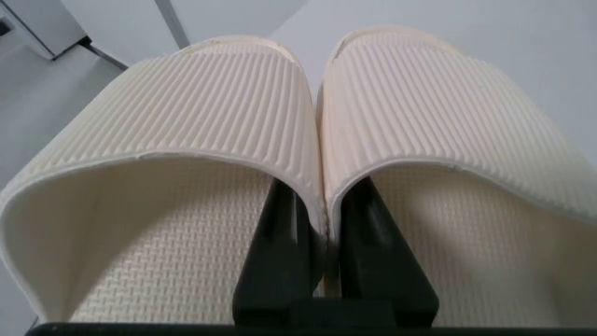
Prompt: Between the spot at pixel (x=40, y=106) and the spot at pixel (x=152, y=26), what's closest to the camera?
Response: the spot at pixel (x=152, y=26)

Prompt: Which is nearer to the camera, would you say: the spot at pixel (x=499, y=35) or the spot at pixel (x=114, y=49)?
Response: the spot at pixel (x=499, y=35)

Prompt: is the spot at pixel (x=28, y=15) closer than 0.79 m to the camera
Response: nope

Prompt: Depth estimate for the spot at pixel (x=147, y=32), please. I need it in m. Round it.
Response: approximately 1.1 m

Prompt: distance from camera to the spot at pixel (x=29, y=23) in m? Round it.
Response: approximately 1.6 m

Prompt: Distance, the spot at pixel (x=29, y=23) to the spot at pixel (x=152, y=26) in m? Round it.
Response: approximately 1.1 m

